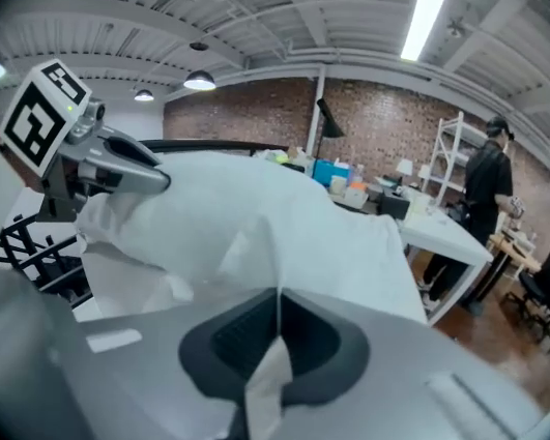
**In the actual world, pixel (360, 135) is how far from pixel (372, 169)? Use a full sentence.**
Pixel (372, 169) lies at a distance from pixel (360, 135) of about 0.62 meters.

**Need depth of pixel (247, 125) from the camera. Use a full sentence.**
The depth at pixel (247, 125) is 3.17 meters.

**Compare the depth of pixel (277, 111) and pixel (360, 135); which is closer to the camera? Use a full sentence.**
Comparing how far pixel (277, 111) and pixel (360, 135) are from the camera, the nearer is pixel (360, 135).

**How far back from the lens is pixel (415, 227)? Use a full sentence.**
The camera is separated from pixel (415, 227) by 0.57 meters.

